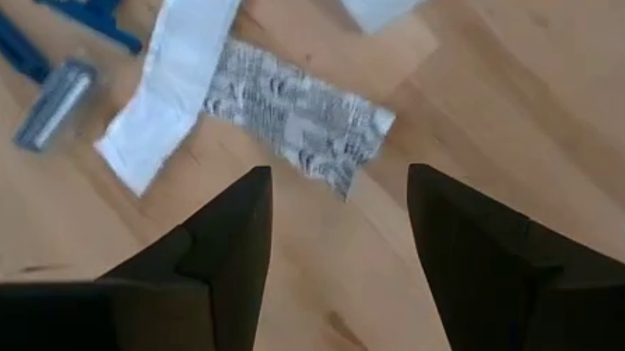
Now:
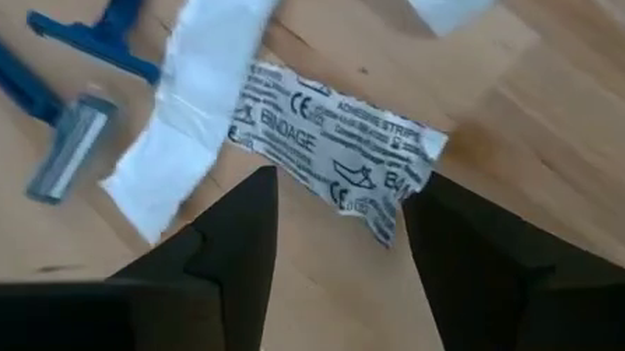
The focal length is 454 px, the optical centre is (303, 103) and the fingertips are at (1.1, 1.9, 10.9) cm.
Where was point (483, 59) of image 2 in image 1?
[399, 56]
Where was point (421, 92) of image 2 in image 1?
[354, 79]
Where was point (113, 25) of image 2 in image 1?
[104, 2]
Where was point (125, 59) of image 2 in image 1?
[112, 32]
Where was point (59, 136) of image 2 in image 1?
[45, 92]
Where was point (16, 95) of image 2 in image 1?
[6, 53]
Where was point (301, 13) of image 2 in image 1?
[263, 6]
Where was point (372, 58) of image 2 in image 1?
[316, 47]
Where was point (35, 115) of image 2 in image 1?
[24, 72]
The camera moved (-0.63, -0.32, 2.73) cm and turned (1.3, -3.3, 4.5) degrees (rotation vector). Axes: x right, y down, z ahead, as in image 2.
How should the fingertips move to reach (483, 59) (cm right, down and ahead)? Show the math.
Match in image 1: (399, 56)
Lens distortion: small
Without the rotation = (399, 56) rotated by (-1.3, 3.3, -4.5) degrees = (423, 57)
Parallax in x = 423 - 483 = -60 px
Pixels from centre = 423 - 303 = 120 px
Depth = (focal length × move right - pixels from centre × move ahead) / parallax = (454 × (-0.63) - 120 × 2.73) / (-60) = (-286.02 - 327.6) / (-60) = -613.62 / (-60) = 10.2 cm
Right of the camera = (x - centre x) × depth / focal length = (483 - 303) × 10.2 / 454 = 4.0 cm
Down from the camera = (y - centre y) × depth / focal length = (59 - 103) × 10.2 / 454 = -1.0 cm
From the fingertips = (right, down, depth) - fingertips = (4.0, -1.0, 10.2) - (1.1, 1.9, 10.9) = (2.9, -2.9, -0.7) cm
Would the fingertips close on that exact spot? no
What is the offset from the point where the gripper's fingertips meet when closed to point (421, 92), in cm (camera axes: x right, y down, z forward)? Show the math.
Match in image 1: (354, 79)
Lens distortion: small
Without the rotation = (354, 79) rotated by (-1.3, 3.3, -4.5) degrees = (379, 84)
Parallax in x = 379 - 421 = -42 px
Pixels from centre = 379 - 303 = 76 px
Depth = (focal length × move right - pixels from centre × move ahead) / parallax = (454 × (-0.63) - 76 × 2.73) / (-42) = (-286.02 - 207.48) / (-42) = -493.5 / (-42) = 11.8 cm
Right of the camera = (x - centre x) × depth / focal length = (421 - 303) × 11.8 / 454 = 3.1 cm
Down from the camera = (y - centre y) × depth / focal length = (92 - 103) × 11.8 / 454 = -0.3 cm
From the fingertips = (right, down, depth) - fingertips = (3.1, -0.3, 11.8) - (1.1, 1.9, 10.9) = (2.0, -2.2, 0.9) cm
Would the fingertips close on that exact spot? maybe
